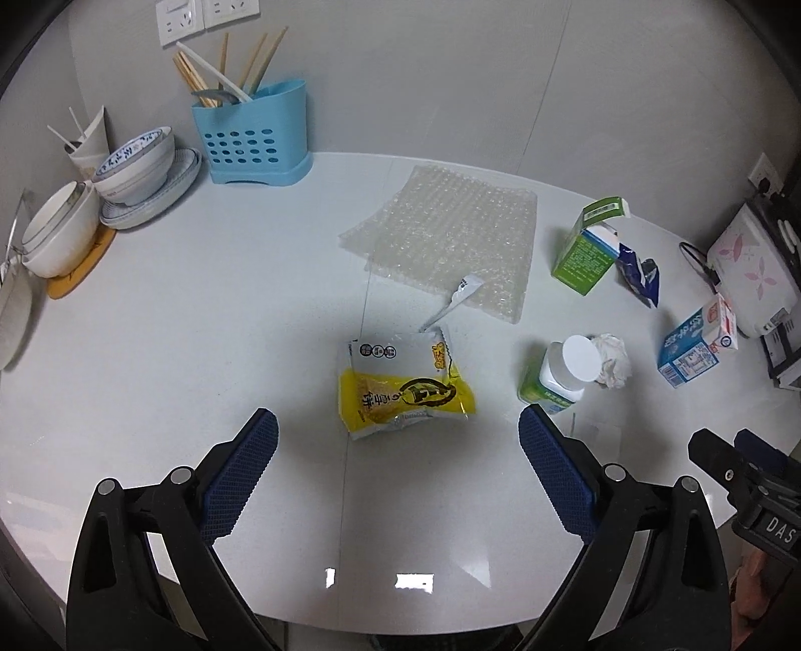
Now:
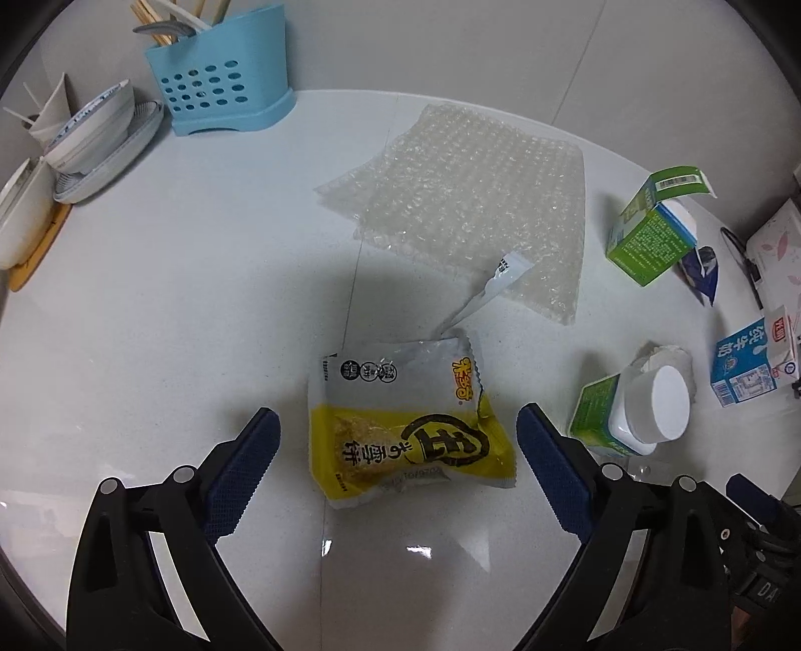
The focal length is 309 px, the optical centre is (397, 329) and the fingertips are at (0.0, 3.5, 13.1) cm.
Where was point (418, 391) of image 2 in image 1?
[410, 363]
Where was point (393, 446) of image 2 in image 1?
[394, 395]
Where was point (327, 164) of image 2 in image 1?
[343, 217]
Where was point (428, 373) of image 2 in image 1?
[416, 353]
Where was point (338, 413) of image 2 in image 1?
[359, 375]
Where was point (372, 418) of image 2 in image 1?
[380, 379]
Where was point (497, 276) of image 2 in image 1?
[459, 290]
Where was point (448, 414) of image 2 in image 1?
[430, 378]
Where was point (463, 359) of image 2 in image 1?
[439, 343]
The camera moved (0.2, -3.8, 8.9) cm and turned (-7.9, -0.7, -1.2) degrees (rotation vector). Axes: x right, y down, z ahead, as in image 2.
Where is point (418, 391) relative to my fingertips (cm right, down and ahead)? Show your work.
In image 1: (410, 363)
Lens distortion: small
With the camera's turn undone = (410, 363) rotated by (7.9, 0.7, 1.2) degrees = (413, 321)
Parallax in y = 321 - 391 = -70 px
Pixels from centre = 321 - 329 = -8 px
Depth = (focal length · move down - pixels from centre · move ahead) / parallax = (309 · (-3.8) - (-8) · 8.9) / (-70) = (-1174.2 - (-71.2)) / (-70) = -1103 / (-70) = 15.8 cm
Right of the camera = (x - centre x) · depth / focal length = (418 - 397) · 15.8 / 309 = 1.1 cm
Down from the camera = (y - centre y) · depth / focal length = (391 - 329) · 15.8 / 309 = 3.2 cm
From the fingertips = (right, down, depth) - fingertips = (1.1, 3.2, 15.8) - (0.0, 3.5, 13.1) = (1.1, -0.3, 2.7) cm
Is that point where the fingertips would close? no
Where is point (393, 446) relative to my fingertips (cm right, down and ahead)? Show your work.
In image 1: (394, 395)
Lens distortion: small
With the camera's turn undone = (394, 395) rotated by (7.9, 0.7, 1.2) degrees = (397, 351)
Parallax in y = 351 - 446 = -95 px
Pixels from centre = 351 - 329 = 22 px
Depth = (focal length · move down - pixels from centre · move ahead) / parallax = (309 · (-3.8) - 22 · 8.9) / (-95) = (-1174.2 - 195.8) / (-95) = -1370 / (-95) = 14.4 cm
Right of the camera ≈ -0.2 cm
Down from the camera ≈ 5.8 cm
From the fingertips = (right, down, depth) - fingertips = (-0.2, 5.8, 14.4) - (0.0, 3.5, 13.1) = (-0.2, 2.3, 1.3) cm
Is that point where the fingertips would close? no
